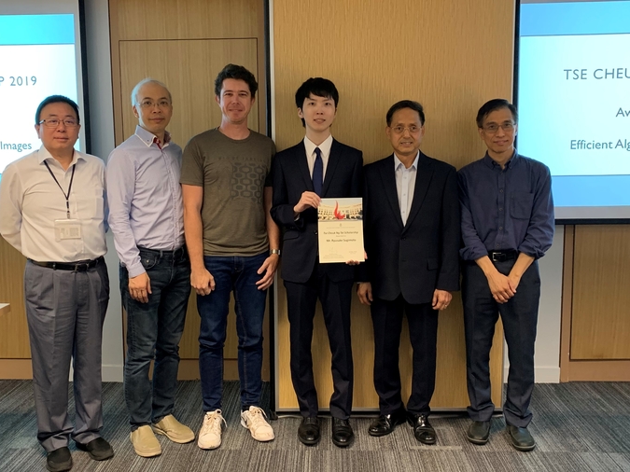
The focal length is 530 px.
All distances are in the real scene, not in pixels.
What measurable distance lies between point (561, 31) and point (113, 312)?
3.35 m

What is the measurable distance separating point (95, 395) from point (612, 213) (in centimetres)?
316

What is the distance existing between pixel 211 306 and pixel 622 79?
110 inches

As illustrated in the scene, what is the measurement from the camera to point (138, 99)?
8.10ft

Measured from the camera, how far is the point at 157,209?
2.48m

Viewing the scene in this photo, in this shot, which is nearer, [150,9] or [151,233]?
[151,233]

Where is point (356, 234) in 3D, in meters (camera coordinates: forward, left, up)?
(2.49, -0.19, 0.01)

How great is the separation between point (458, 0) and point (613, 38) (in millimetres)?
1121

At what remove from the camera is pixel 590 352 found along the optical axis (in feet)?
11.6

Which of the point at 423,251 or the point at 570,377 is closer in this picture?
the point at 423,251

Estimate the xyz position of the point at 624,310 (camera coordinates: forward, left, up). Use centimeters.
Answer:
(352, -202, -48)

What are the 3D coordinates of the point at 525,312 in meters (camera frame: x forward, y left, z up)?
(2.64, -1.03, -0.38)

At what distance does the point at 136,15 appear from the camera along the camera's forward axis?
10.8 feet

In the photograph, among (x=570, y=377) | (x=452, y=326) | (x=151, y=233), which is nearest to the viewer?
(x=151, y=233)

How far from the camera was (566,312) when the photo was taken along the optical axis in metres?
3.52

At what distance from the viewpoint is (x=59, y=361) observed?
2.40 metres

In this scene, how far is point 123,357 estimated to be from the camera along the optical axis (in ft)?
11.6

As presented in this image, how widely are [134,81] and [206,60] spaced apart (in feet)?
1.59

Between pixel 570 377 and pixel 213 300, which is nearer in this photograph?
pixel 213 300

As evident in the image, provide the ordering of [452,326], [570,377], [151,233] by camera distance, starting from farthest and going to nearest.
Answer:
[570,377], [452,326], [151,233]

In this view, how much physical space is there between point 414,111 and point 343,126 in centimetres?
44

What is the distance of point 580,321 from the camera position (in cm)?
352

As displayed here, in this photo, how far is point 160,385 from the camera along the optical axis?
2695 millimetres
